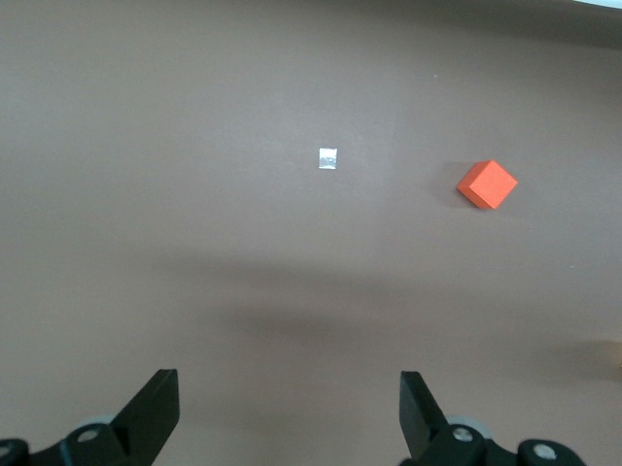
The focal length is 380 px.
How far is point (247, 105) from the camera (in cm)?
54.1
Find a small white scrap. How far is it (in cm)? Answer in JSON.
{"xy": [327, 154], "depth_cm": 55.1}
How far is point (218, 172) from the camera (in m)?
0.551
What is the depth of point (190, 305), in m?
0.572
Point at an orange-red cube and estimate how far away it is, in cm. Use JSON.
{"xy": [487, 184], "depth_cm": 51.2}
